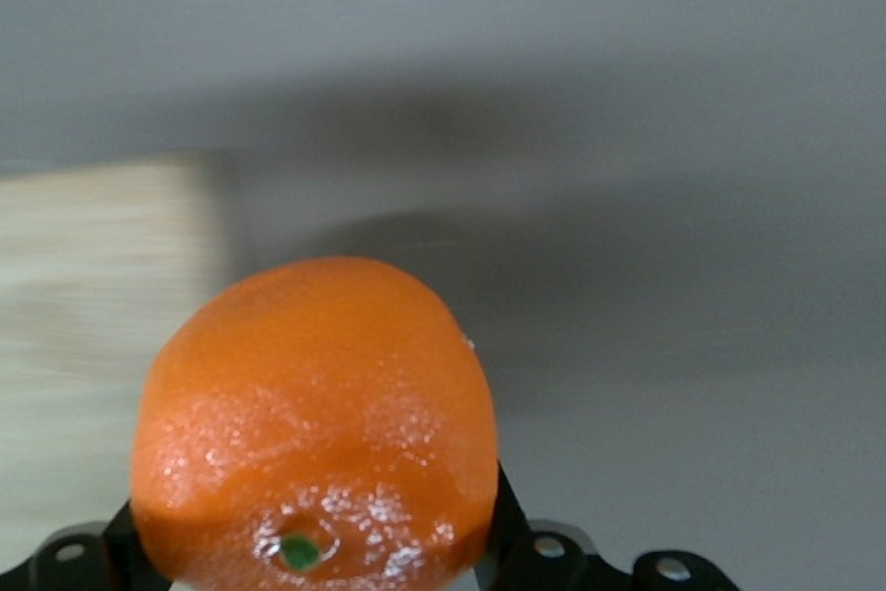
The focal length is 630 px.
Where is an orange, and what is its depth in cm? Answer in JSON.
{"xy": [315, 451], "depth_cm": 10.5}
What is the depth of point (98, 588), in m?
0.096
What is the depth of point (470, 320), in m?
0.219
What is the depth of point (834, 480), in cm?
23.5
